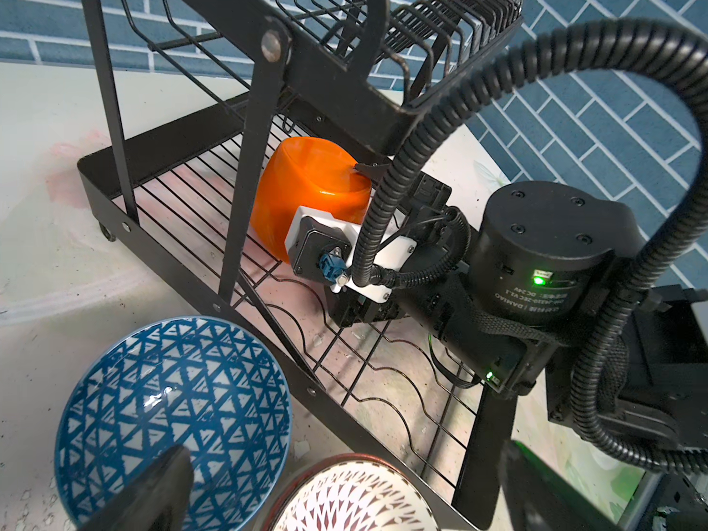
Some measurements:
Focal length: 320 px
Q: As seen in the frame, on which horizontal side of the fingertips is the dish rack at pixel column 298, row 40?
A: left
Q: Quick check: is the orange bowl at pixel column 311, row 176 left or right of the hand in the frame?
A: left
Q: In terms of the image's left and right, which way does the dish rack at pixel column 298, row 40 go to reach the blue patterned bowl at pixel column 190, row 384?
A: left
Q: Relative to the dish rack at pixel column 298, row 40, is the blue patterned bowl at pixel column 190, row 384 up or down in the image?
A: down
